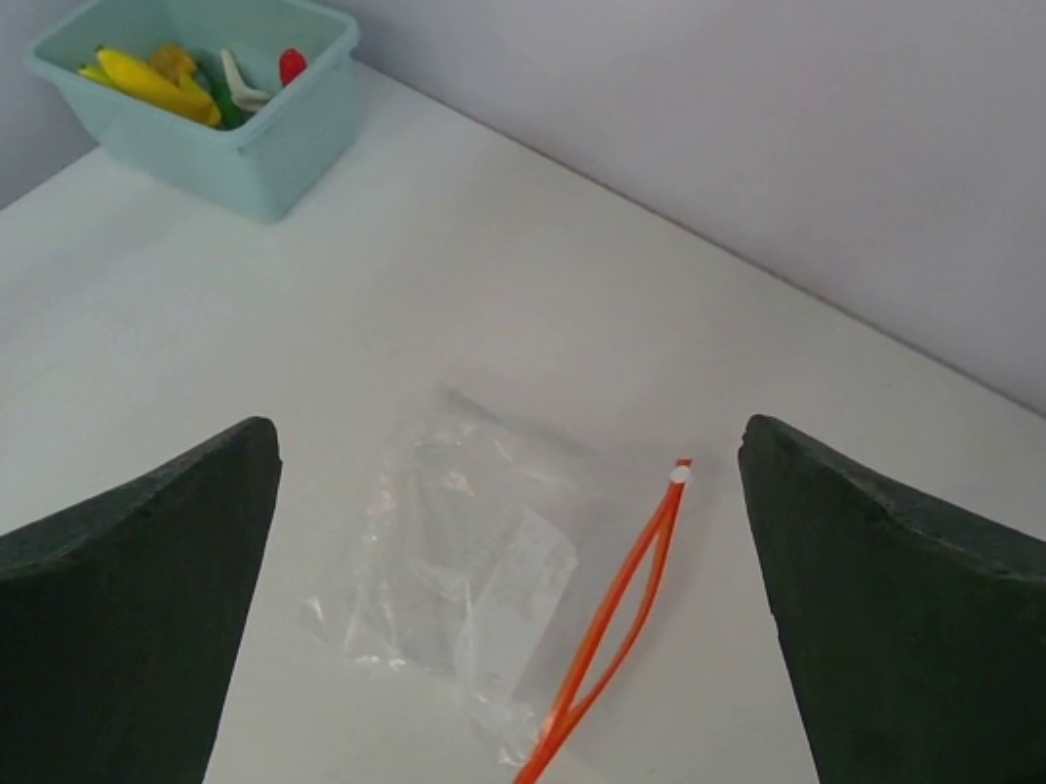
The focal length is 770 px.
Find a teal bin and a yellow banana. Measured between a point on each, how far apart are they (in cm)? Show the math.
Teal bin: pixel (253, 167), depth: about 73.1 cm
Yellow banana: pixel (131, 77), depth: about 74.3 cm
Offset across the image: about 15.5 cm
Depth offset = 74.3 - 73.1 = 1.2 cm
Total distance = sqrt(offset across the image^2 + depth offset^2) = sqrt(15.5^2 + 1.2^2) = 15.5 cm
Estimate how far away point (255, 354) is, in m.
0.730
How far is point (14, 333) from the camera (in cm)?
74.6
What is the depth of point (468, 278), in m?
0.779
